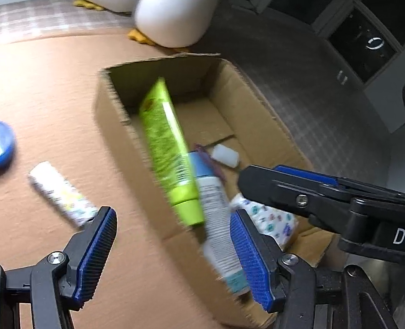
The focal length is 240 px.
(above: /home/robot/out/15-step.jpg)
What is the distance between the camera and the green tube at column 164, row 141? around 22.8 centimeters
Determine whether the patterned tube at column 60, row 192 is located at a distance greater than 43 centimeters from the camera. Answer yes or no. no
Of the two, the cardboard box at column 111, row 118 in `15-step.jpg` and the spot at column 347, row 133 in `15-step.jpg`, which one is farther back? the spot at column 347, row 133 in `15-step.jpg`
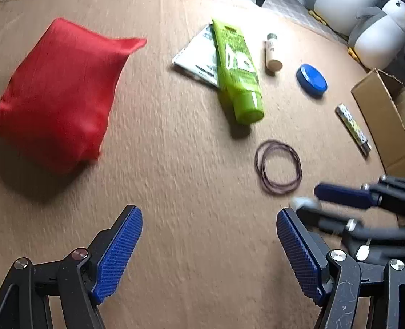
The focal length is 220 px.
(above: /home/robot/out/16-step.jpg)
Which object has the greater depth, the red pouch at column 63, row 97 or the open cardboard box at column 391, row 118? the open cardboard box
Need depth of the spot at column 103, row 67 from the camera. around 14.0 centimeters
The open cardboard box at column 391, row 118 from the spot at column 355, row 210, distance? around 17.7 centimeters
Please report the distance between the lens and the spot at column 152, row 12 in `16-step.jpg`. around 24.9 centimeters
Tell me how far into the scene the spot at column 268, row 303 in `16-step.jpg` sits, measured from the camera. around 16.3 centimeters
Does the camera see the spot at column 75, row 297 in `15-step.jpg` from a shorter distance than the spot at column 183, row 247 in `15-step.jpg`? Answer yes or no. yes
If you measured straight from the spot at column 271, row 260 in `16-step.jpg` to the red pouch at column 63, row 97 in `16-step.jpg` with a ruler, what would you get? around 20.8 centimeters
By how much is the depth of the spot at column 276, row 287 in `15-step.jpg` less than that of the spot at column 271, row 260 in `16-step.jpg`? 10.8 centimeters
